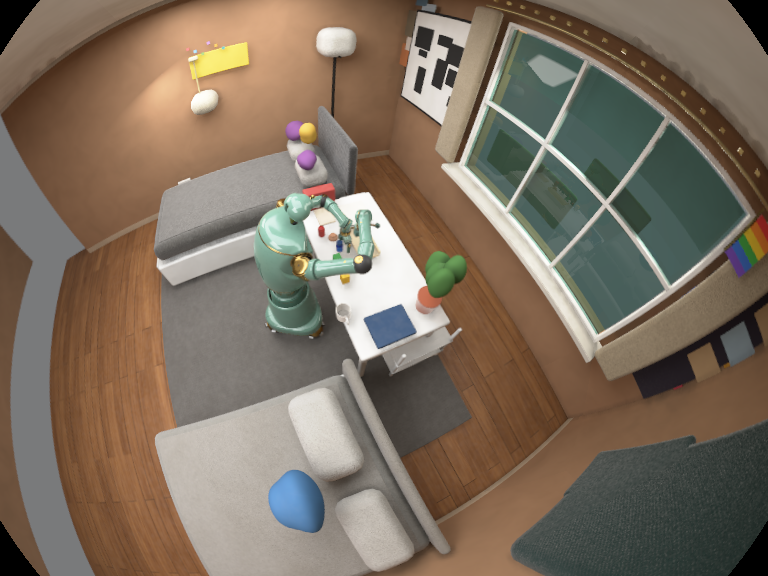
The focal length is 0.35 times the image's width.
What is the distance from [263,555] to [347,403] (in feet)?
3.924

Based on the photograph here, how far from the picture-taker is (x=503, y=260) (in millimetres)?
2471

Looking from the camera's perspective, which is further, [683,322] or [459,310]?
[459,310]

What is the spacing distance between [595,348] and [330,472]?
6.490 ft

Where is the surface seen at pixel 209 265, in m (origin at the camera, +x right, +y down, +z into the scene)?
(-1.722, -0.222, 2.281)

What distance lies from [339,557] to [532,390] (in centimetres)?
216.7

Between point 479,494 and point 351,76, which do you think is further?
point 351,76

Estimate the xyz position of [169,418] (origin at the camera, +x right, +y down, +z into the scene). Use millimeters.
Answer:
(-1867, 1136, 1636)

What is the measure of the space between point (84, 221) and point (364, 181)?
402.1 cm

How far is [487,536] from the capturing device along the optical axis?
3.388ft

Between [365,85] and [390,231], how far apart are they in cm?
217.0

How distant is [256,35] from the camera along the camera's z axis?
1.603m

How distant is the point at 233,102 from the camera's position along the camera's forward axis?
2120 mm

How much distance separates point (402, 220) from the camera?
3.088 metres

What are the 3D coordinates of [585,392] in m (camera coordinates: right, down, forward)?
(1.824, 0.946, 1.845)

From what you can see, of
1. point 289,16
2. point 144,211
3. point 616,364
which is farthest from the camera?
point 144,211

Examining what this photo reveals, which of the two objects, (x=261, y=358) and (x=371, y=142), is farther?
(x=371, y=142)

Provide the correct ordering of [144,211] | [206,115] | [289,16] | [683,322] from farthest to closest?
[144,211] → [206,115] → [289,16] → [683,322]

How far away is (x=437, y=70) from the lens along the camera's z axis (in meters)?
2.030

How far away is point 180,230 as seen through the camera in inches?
76.12

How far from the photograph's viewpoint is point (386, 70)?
2564 mm

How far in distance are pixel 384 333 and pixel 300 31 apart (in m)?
2.995

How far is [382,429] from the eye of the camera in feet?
4.564
